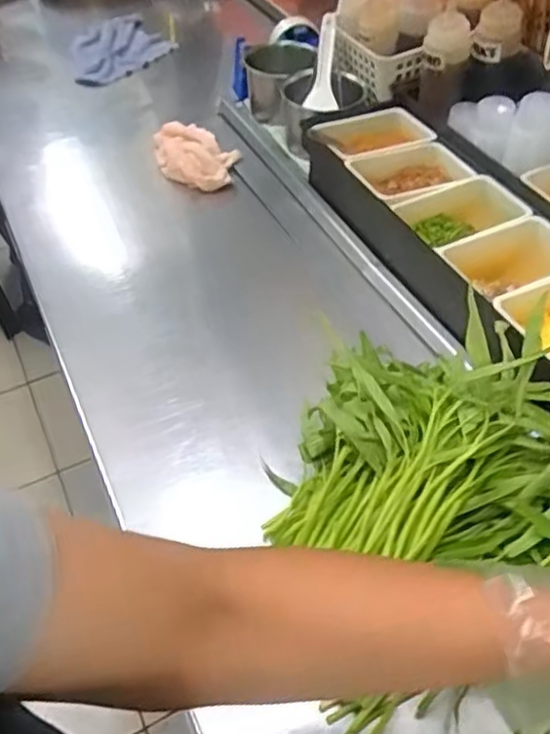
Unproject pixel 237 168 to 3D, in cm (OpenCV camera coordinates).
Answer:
(-5.5, -29.0, 96.6)

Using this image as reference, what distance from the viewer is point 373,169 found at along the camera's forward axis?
2.662 feet

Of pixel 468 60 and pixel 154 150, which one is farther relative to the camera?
pixel 154 150

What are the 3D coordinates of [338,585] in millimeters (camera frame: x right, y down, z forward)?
(31, 106, 333)

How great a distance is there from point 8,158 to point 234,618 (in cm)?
94.4

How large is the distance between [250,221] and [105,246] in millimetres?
215

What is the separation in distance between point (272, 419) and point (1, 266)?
69.70 inches

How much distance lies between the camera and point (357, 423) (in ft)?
1.764

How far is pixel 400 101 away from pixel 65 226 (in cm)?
50.8

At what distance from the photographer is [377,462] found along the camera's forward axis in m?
0.535

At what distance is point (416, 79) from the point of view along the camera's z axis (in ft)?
2.902

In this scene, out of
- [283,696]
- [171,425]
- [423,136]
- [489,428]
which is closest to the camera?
[283,696]

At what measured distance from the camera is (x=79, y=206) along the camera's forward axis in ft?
3.197

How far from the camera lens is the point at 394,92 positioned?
897mm

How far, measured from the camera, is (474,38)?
0.784m

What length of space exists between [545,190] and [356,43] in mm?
350

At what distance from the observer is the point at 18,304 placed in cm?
186.2

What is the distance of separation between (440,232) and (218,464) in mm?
377

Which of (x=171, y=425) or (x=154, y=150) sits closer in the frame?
(x=171, y=425)

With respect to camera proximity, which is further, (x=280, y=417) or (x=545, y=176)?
(x=545, y=176)

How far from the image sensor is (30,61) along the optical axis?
1457 mm

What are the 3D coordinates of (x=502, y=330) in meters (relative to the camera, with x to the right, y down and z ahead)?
(0.198, -0.032, 0.579)

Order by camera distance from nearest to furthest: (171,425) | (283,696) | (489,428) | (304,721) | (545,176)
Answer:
(283,696)
(489,428)
(304,721)
(171,425)
(545,176)
